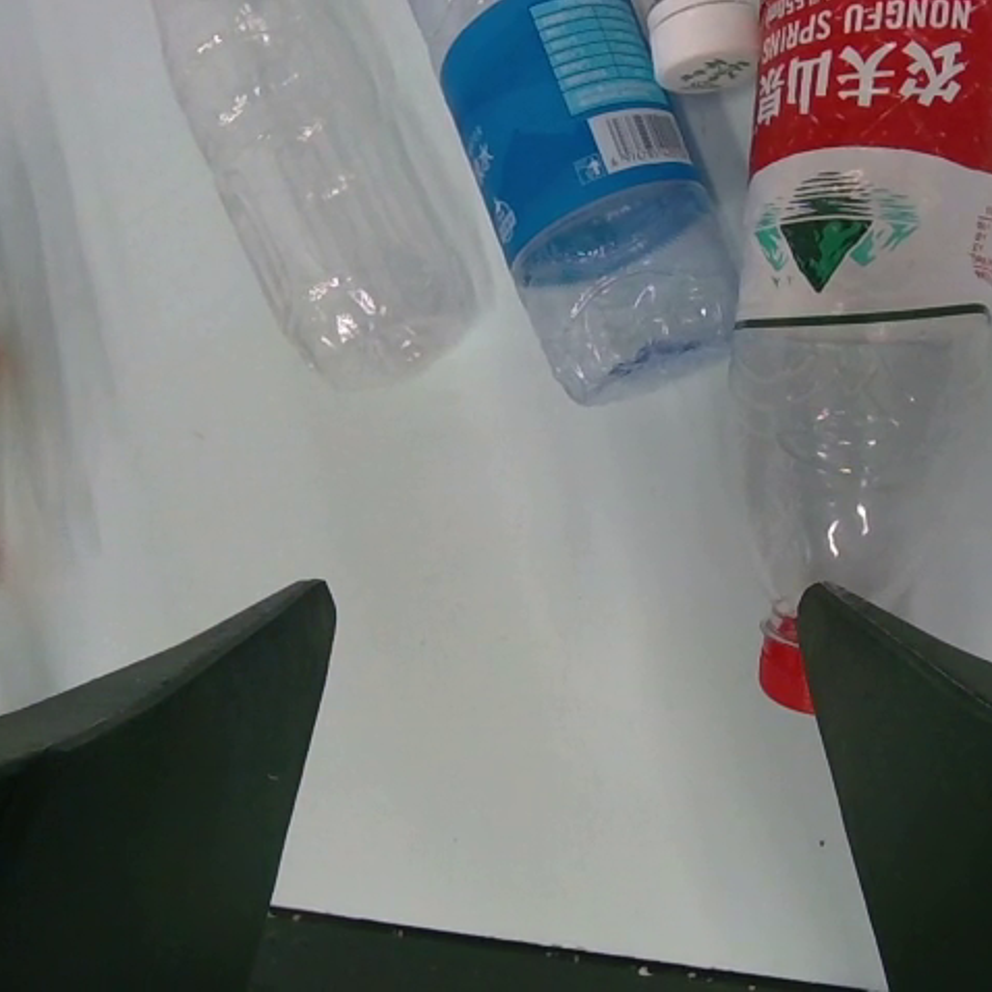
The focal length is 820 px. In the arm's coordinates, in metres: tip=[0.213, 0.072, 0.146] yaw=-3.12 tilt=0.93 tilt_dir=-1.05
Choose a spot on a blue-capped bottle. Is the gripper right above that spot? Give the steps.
Blue-capped bottle: pixel (598, 204)
Going straight down, the gripper lands at: (738, 531)
Offset right in the picture ~ -0.033 m
Offset up in the picture ~ 0.087 m
Picture right, in the arm's axes = (cos(yaw), sin(yaw)) = (cos(-3.12), sin(-3.12)) = (-1.000, -0.022)
Picture up, in the arm's axes = (-sin(yaw), cos(yaw)) = (0.022, -1.000)
Move = offset right * picture right + offset up * picture up = -0.033 * (-1.000, -0.022) + 0.087 * (0.022, -1.000) = (0.035, -0.086) m
Target = tip + move = (0.213, 0.072) + (0.035, -0.086) = (0.248, -0.014) m
Length of the move = sqrt(0.035**2 + (-0.086)**2) = 0.093 m
Lined up (within 0.02 m)? 0.093 >= 0.02, so no
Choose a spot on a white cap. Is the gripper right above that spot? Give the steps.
White cap: pixel (706, 36)
Going straight down, the gripper lands at: (738, 531)
Offset right in the picture ~ -0.008 m
Offset up in the picture ~ 0.129 m
Picture right, in the arm's axes = (cos(yaw), sin(yaw)) = (cos(-3.12), sin(-3.12)) = (-1.000, -0.022)
Picture up, in the arm's axes = (-sin(yaw), cos(yaw)) = (0.022, -1.000)
Move = offset right * picture right + offset up * picture up = -0.008 * (-1.000, -0.022) + 0.129 * (0.022, -1.000) = (0.011, -0.129) m
Target = tip + move = (0.213, 0.072) + (0.011, -0.129) = (0.224, -0.057) m
Length of the move = sqrt(0.011**2 + (-0.129)**2) = 0.129 m
Lined up (within 0.02 m)? 0.129 >= 0.02, so no
